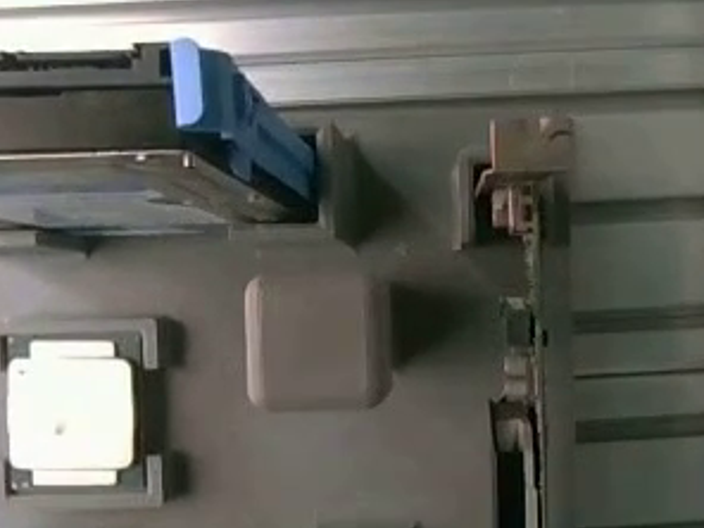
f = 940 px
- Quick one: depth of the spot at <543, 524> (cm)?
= 25.4
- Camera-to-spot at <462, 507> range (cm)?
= 33.2
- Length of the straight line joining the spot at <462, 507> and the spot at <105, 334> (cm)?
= 13.8
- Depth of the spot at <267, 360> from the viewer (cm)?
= 20.0
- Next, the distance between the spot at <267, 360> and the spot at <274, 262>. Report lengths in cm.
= 14.4
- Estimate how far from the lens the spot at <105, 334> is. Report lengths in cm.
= 33.9
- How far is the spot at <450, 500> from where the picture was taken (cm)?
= 33.3
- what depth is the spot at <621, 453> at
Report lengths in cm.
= 33.0
